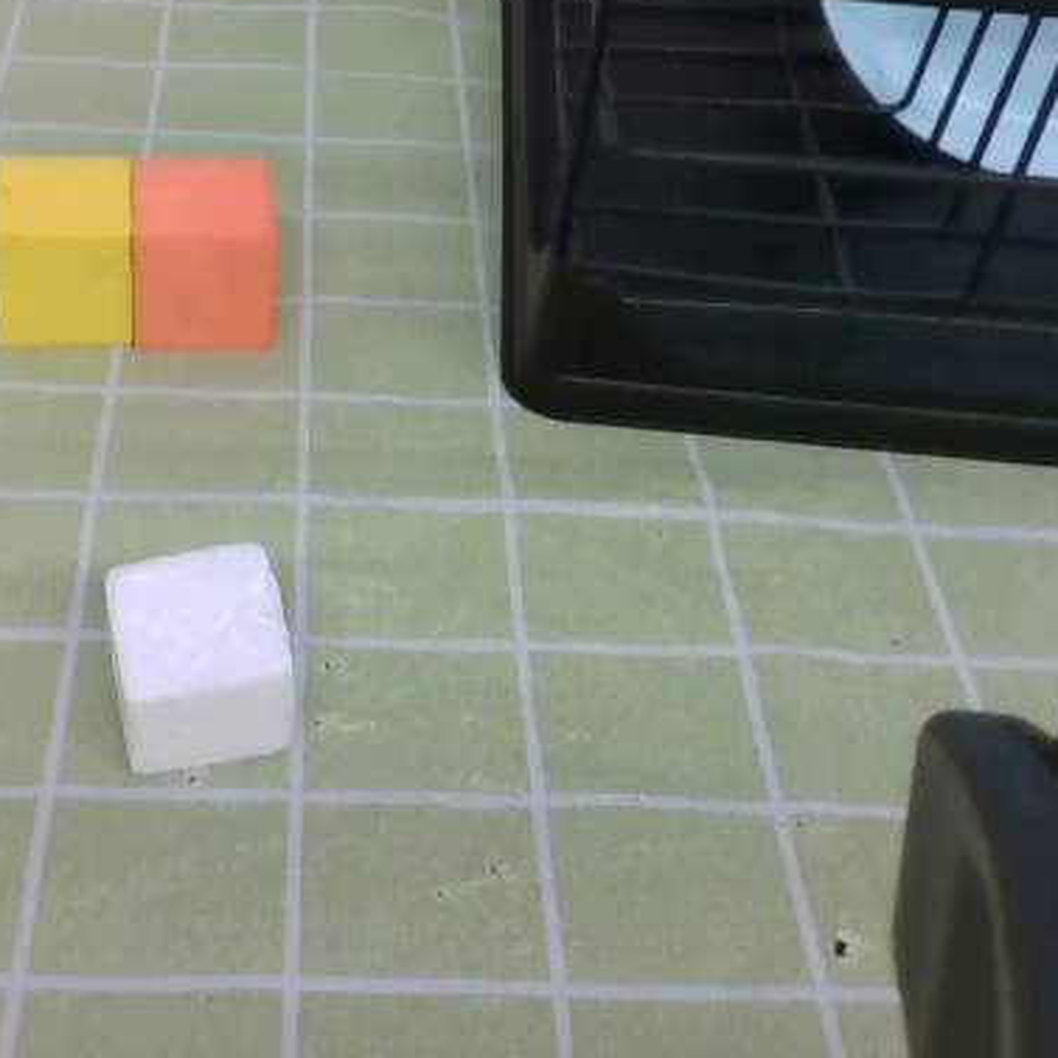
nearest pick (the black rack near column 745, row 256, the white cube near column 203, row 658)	white cube
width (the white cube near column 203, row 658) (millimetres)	35
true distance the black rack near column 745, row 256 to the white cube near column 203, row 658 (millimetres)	215
